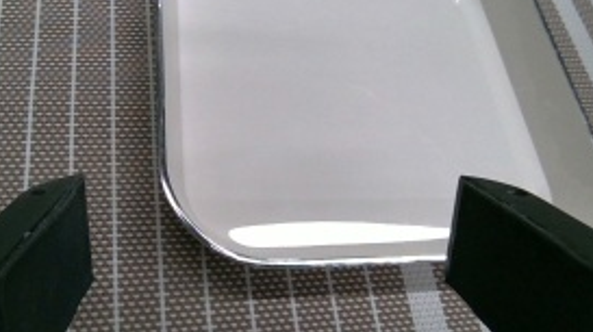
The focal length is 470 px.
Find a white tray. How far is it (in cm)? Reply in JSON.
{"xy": [352, 100], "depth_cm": 17.4}
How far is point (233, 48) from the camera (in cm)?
17.4
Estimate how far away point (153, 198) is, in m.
0.145
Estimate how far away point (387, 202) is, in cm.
16.0
